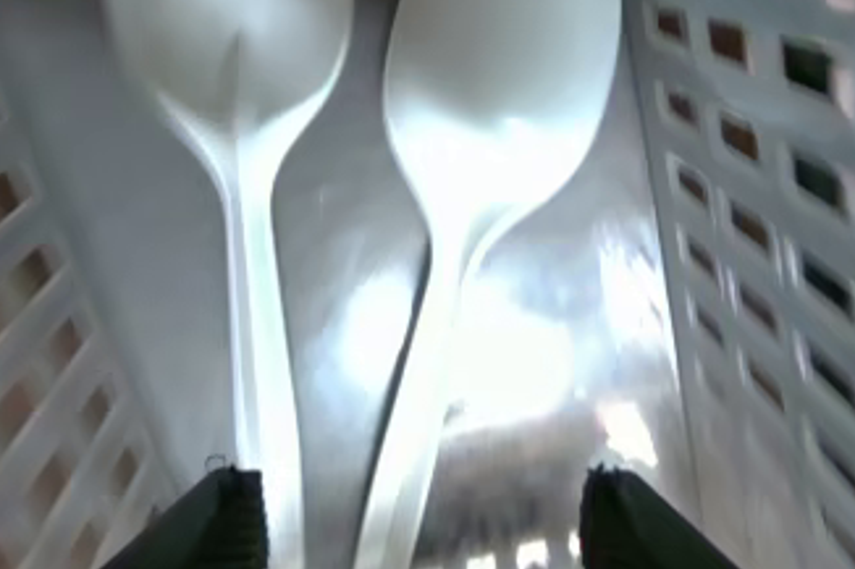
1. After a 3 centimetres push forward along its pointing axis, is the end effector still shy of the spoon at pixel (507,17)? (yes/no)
Yes
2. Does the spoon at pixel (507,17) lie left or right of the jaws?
Right
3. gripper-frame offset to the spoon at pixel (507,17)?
Right by 1.7 centimetres, up by 3.9 centimetres, forward by 7.3 centimetres
